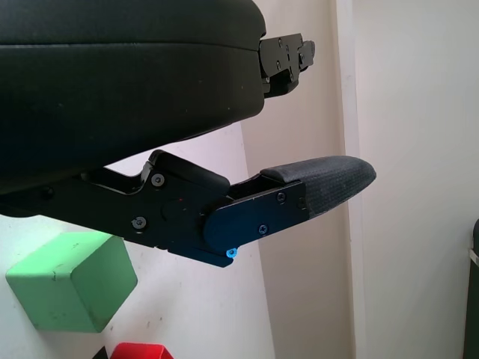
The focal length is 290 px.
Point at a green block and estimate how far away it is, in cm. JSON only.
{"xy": [72, 288], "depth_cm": 15.9}
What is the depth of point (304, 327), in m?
0.77
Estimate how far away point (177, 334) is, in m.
0.34
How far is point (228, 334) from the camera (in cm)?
49.0
